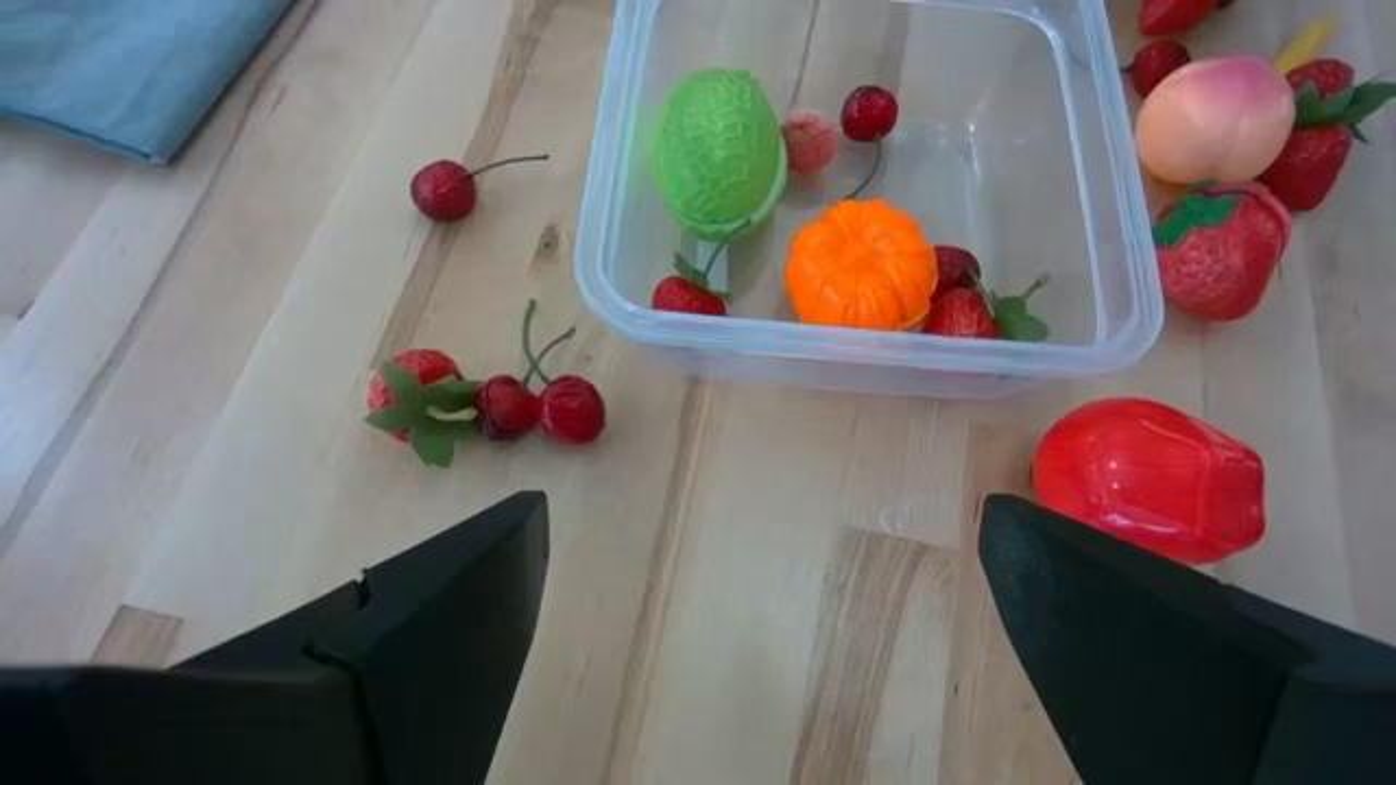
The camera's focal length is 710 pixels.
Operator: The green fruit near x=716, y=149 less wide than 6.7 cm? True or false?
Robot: true
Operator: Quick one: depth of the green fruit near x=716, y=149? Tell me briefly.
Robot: The green fruit near x=716, y=149 is at a depth of 24.0 cm.
